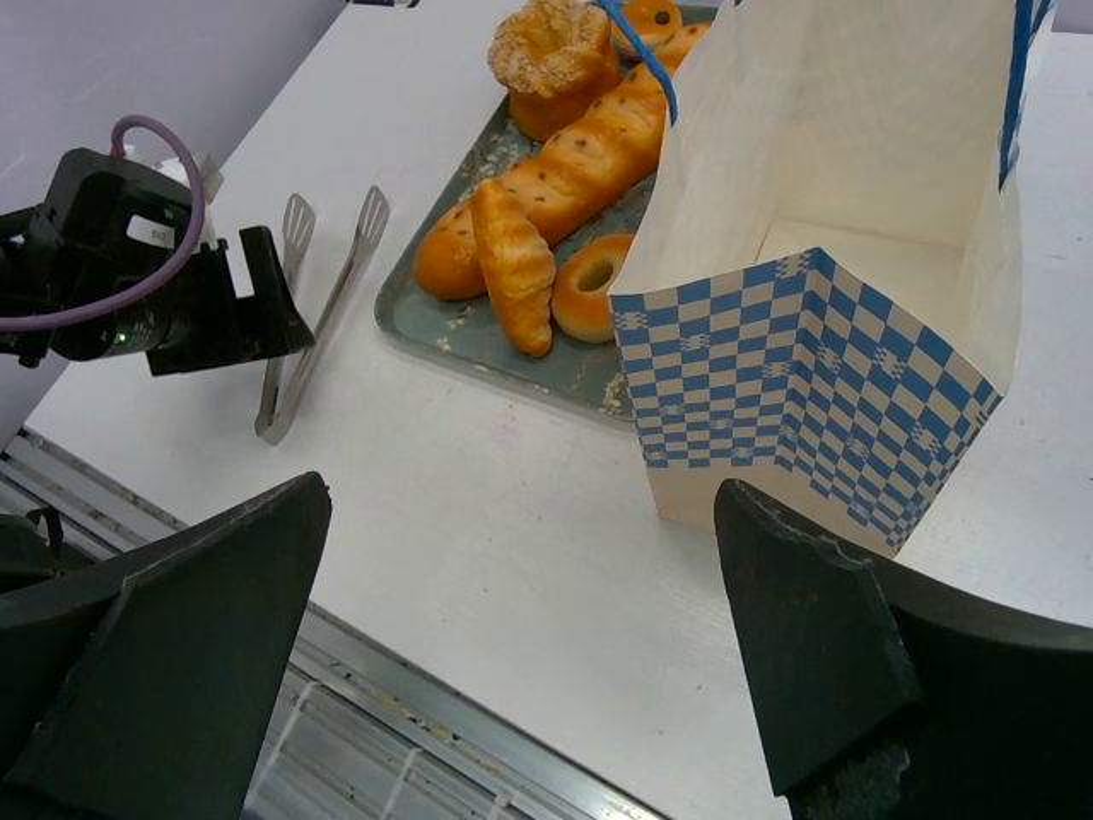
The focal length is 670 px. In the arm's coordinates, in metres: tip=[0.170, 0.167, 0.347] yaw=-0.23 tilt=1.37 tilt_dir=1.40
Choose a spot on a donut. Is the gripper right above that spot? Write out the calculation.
Donut: pixel (578, 303)
Where the gripper would land: (679, 673)
Offset right in the picture ≈ -0.052 m
Offset up in the picture ≈ 0.271 m
Picture right, in the arm's axes = (cos(yaw), sin(yaw)) = (cos(-0.23), sin(-0.23)) = (0.974, -0.228)
Picture up, in the arm's axes = (-sin(yaw), cos(yaw)) = (0.228, 0.974)
Move = offset right · picture right + offset up · picture up = -0.052 · (0.974, -0.228) + 0.271 · (0.228, 0.974) = (0.011, 0.276) m
Goal = tip + move = (0.170, 0.167) + (0.011, 0.276) = (0.181, 0.443) m
Distance to move = √(0.011² + 0.276²) = 0.276 m
Lined up (within 0.02 m)? 0.276 ≥ 0.02, so no
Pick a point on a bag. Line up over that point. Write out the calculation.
Bag: pixel (817, 286)
Where the gripper would land: (679, 673)
Offset right in the picture ≈ 0.085 m
Offset up in the picture ≈ 0.099 m
Picture right, in the arm's axes = (cos(yaw), sin(yaw)) = (cos(-0.23), sin(-0.23)) = (0.974, -0.228)
Picture up, in the arm's axes = (-sin(yaw), cos(yaw)) = (0.228, 0.974)
Move = offset right · picture right + offset up · picture up = 0.085 · (0.974, -0.228) + 0.099 · (0.228, 0.974) = (0.105, 0.077) m
Goal = tip + move = (0.170, 0.167) + (0.105, 0.077) = (0.275, 0.244) m
Distance to move = √(0.105² + 0.077²) = 0.130 m
Lined up to begin with (within 0.02 m)? 0.130 ≥ 0.02, so no
